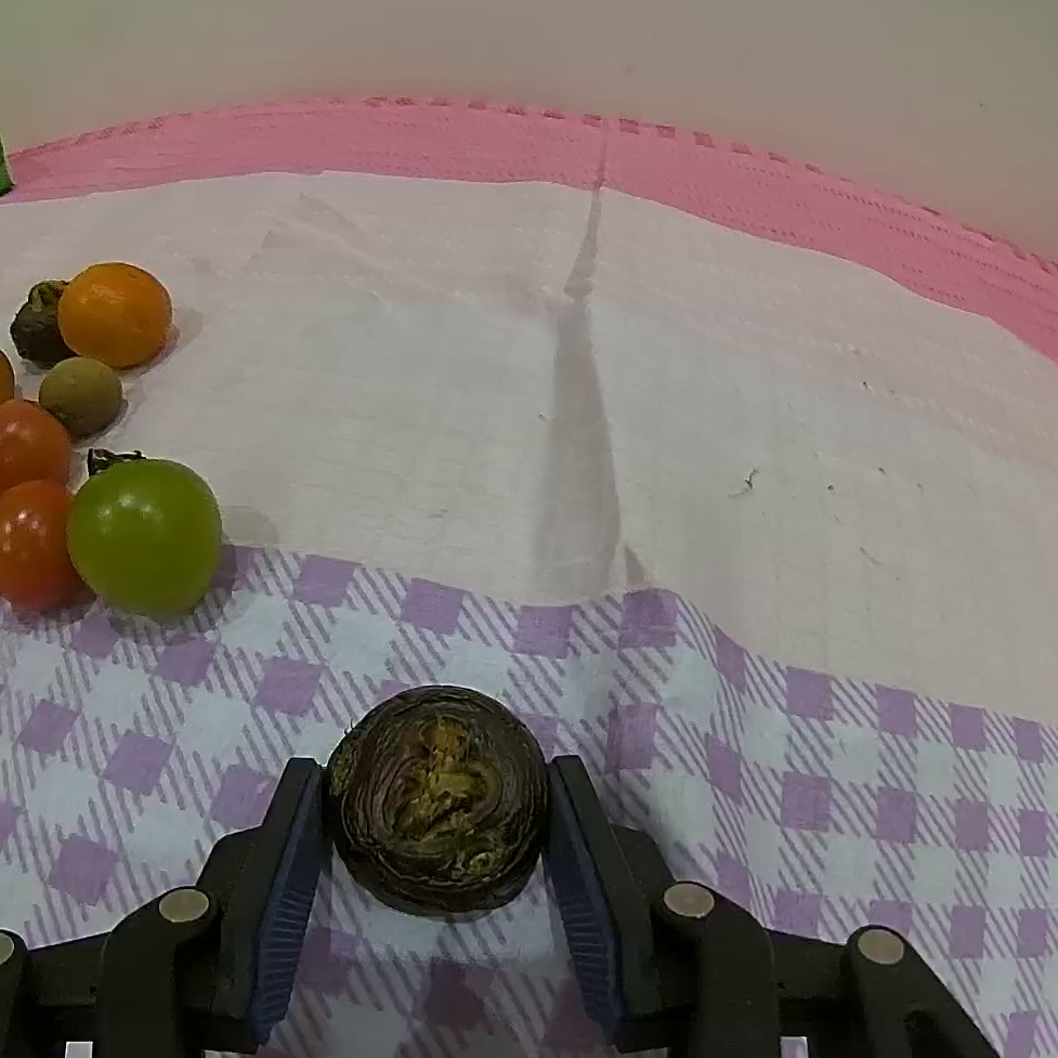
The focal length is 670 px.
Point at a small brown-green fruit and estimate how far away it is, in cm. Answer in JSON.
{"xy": [80, 396], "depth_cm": 17.3}
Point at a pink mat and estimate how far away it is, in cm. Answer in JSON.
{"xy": [652, 161], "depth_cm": 30.5}
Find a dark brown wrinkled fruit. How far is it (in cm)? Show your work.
Position in the image: (435, 810)
Edges: (324, 800), (549, 800)
Apparent size = 549 - 324 = 225 px
True size ≈ 3.8 cm
Distance from the camera = focal length · true size / apparent size = 670 · 3.8 / 225 = 11.3 cm
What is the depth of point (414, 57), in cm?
34.4
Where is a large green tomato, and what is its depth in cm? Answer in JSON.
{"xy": [142, 537], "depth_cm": 12.7}
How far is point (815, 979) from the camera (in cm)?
6.4
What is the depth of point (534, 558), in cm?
15.5
